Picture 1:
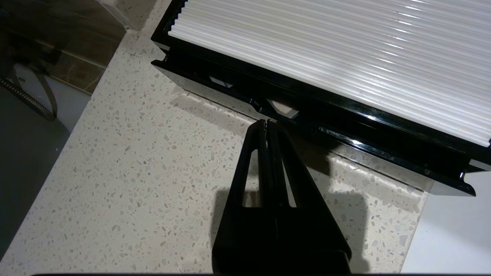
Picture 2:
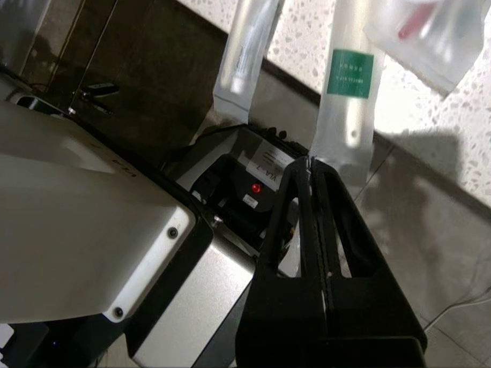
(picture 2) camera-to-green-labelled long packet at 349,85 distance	22 centimetres.
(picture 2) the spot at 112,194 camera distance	27 centimetres.
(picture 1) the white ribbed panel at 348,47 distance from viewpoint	14 centimetres.
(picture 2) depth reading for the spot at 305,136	111 centimetres.
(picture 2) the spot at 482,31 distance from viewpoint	18 centimetres.
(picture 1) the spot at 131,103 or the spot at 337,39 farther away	The spot at 131,103.
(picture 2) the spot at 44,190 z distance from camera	21 centimetres.
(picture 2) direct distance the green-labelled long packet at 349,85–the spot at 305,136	90 centimetres.
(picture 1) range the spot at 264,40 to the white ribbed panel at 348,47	5 centimetres.
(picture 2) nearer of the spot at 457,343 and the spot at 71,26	The spot at 71,26.
